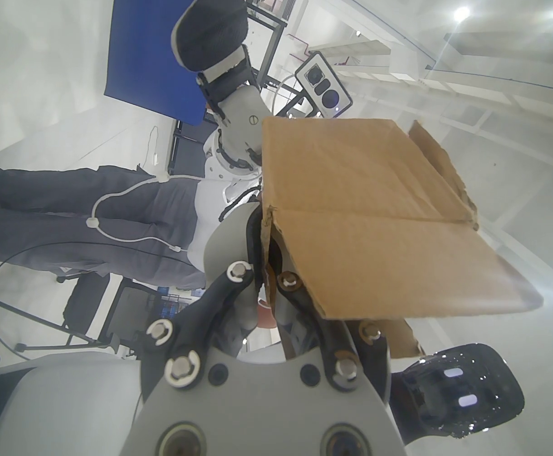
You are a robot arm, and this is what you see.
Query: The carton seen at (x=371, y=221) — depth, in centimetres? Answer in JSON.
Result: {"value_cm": 9.4}
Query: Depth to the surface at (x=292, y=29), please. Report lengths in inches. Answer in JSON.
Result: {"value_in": 214.5}
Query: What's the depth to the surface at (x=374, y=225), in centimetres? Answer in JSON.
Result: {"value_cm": 9.3}
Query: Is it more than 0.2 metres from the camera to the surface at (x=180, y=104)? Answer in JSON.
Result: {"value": true}
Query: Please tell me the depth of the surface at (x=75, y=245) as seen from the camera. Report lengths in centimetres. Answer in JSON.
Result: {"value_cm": 63.7}
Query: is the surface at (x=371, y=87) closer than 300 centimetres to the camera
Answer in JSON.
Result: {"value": false}
